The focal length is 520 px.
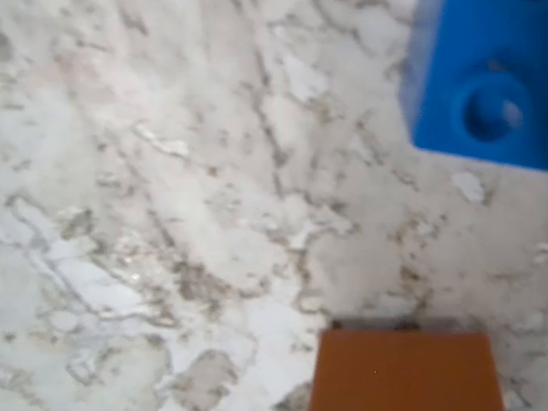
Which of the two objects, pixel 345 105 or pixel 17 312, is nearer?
pixel 345 105

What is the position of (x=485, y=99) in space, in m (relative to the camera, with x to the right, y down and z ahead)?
(0.026, -0.012, 0.058)

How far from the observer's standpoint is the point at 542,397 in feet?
0.345

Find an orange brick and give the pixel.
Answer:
(406,379)

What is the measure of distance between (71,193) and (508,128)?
71 mm

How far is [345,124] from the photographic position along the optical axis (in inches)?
3.29

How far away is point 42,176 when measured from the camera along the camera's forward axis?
0.309ft

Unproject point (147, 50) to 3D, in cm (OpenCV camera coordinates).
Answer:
(-1.8, -2.2, 8.2)

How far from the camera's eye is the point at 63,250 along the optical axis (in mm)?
100

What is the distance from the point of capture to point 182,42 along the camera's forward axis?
81 mm

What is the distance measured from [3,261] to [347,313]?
60 millimetres

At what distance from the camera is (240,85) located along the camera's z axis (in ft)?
0.272

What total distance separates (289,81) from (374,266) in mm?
35

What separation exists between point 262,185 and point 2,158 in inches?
1.59

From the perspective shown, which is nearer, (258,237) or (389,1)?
(389,1)

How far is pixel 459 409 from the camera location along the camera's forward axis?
7.8 cm

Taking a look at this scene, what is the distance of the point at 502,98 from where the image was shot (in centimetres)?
5.8
